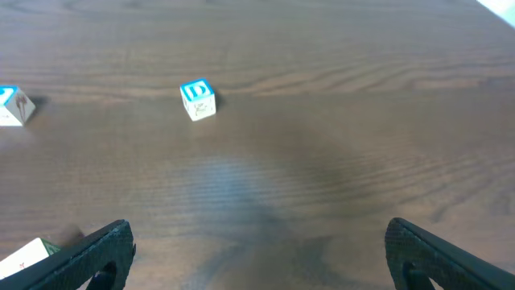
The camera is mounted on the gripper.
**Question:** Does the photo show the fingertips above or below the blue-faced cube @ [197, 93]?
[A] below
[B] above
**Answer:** A

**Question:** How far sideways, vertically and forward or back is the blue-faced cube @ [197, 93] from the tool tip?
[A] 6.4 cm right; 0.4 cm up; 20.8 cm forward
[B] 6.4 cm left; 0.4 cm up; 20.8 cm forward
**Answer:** B

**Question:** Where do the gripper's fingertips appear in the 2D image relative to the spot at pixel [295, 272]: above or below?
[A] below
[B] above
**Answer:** B

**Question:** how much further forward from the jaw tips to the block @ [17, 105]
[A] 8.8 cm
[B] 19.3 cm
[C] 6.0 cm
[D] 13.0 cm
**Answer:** B

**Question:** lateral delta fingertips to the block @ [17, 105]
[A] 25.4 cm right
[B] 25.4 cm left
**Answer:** B

